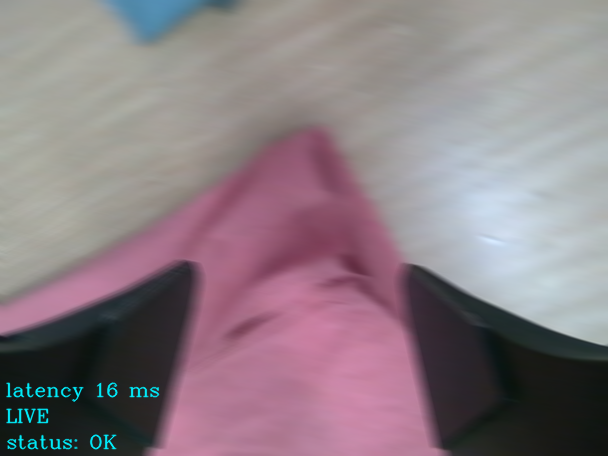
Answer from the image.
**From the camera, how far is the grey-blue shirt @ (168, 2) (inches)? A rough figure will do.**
9

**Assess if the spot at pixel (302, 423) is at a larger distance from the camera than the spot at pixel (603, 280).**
Yes

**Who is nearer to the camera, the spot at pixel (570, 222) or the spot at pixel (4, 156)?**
spot at pixel (570, 222)

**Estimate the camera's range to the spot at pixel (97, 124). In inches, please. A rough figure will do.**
10

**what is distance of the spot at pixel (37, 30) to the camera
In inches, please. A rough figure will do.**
10

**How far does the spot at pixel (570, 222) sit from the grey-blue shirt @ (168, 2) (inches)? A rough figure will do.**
11

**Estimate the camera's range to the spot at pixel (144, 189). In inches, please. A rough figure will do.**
10

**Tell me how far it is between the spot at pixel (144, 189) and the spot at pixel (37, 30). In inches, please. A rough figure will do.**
5

